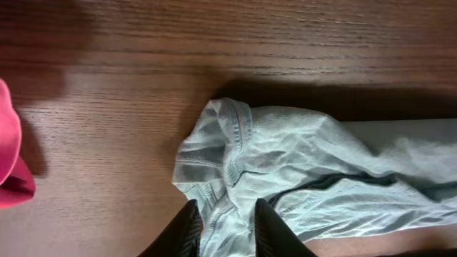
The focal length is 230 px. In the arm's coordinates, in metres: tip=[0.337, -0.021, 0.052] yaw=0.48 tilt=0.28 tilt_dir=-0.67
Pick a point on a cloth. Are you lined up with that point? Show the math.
Cloth: pixel (354, 178)
Where the gripper would land: (217, 134)
Gap right in the picture ≈ 0.091 m
Gap up in the picture ≈ -0.040 m
Picture right, in the arm's axes = (cos(yaw), sin(yaw)) = (cos(0.48), sin(0.48)) = (0.887, 0.462)
Picture up, in the arm's axes = (-sin(yaw), cos(yaw)) = (-0.462, 0.887)
Move = gap right × picture right + gap up × picture up = 0.091 × (0.887, 0.462) + (-0.040) × (-0.462, 0.887) = (0.099, 0.007) m
New position = tip + move = (0.337, -0.021) + (0.099, 0.007) = (0.436, -0.014) m
Distance to move = √(0.099² + 0.007²) = 0.099 m
Lined up (within 0.02 m)? 0.099 ≥ 0.02, so no
